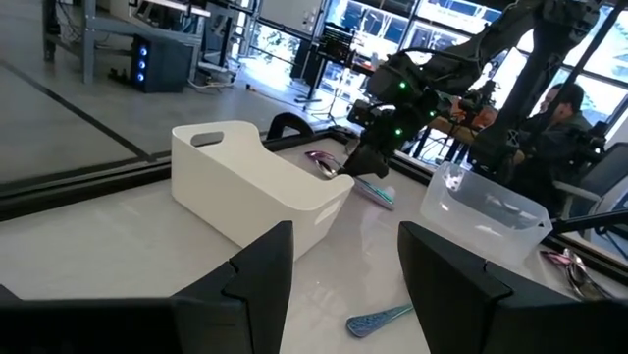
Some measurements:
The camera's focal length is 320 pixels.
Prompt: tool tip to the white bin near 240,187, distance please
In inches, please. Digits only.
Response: 8.9

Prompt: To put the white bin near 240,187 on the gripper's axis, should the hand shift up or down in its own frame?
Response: down

